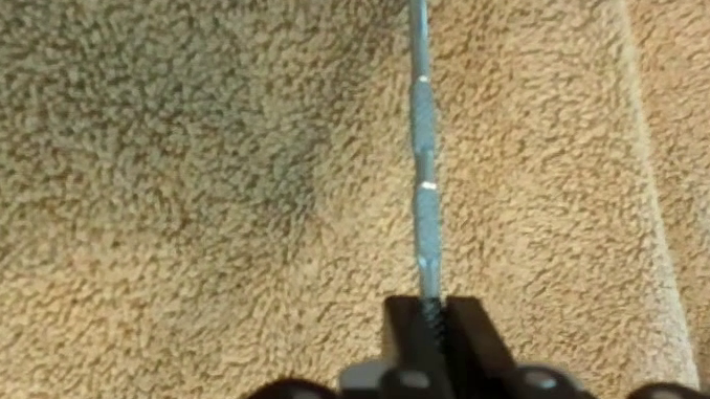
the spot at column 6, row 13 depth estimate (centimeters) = 15.6
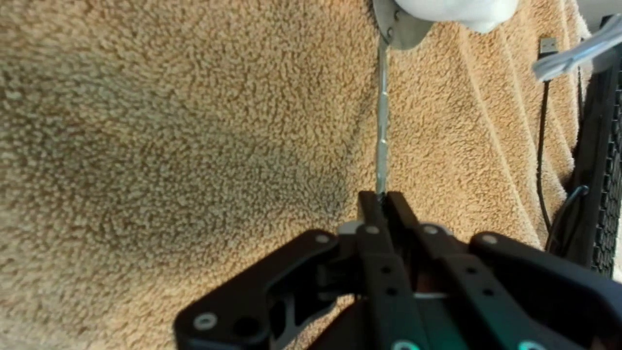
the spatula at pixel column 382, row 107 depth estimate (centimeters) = 19.5
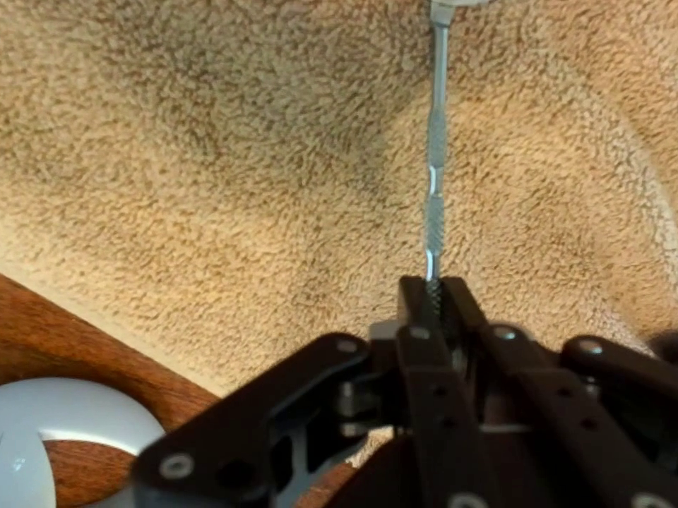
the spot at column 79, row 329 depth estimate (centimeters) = 19.5
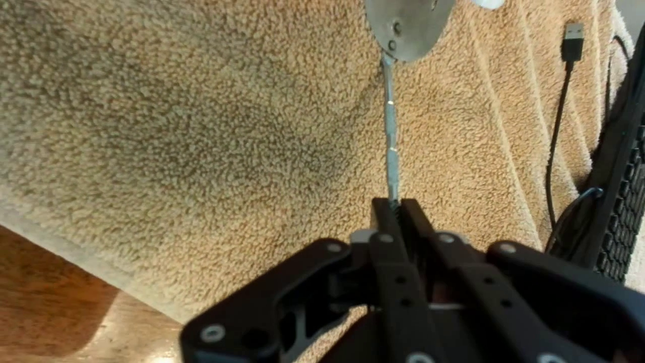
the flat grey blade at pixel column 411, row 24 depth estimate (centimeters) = 18.8
